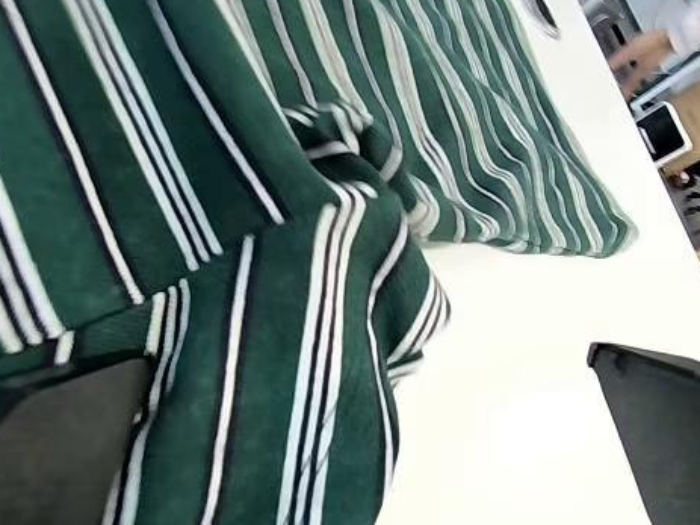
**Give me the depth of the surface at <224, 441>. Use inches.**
Close to 3.5 inches.

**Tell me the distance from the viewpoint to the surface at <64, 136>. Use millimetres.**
97 millimetres.

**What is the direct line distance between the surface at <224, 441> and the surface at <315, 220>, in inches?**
I'd say 2.0 inches.

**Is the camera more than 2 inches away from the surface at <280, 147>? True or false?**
True.

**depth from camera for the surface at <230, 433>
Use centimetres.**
It's about 9.0 centimetres away.

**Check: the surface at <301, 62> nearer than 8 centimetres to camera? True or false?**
False.

